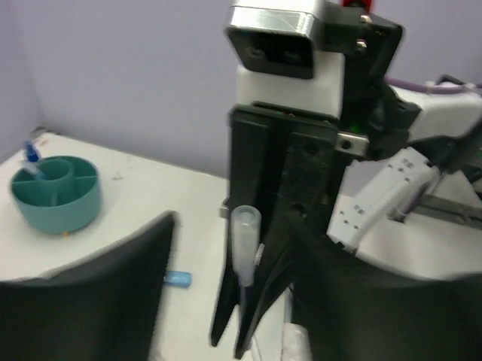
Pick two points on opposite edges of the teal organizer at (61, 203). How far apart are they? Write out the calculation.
True size ≈ 14.8 cm
Edge pixels: (50, 157), (63, 233)
Apparent size = √((63 − 50)² + (233 − 157)²) = 77 px
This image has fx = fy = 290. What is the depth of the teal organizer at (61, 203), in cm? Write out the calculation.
Distance = focal length × true size / apparent size = 290 × 14.8 / 77 = 55.7 cm
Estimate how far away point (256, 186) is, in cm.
15.7
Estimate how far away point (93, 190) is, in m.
0.56
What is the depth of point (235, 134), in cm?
15.5
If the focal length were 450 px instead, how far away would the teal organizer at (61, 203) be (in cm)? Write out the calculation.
Distance = focal length × true size / apparent size = 450 × 14.8 / 77 = 86.5 cm
